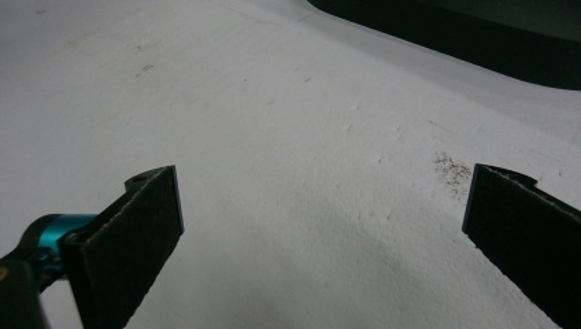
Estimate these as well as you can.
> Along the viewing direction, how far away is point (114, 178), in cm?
Roughly 16.8 cm.
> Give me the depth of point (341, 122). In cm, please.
Roughly 17.9 cm.
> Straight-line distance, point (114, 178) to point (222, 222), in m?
Roughly 0.073 m.
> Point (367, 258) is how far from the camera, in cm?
Roughly 13.0 cm.
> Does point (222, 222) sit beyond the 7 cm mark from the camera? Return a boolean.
True
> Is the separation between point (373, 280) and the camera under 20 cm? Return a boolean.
True
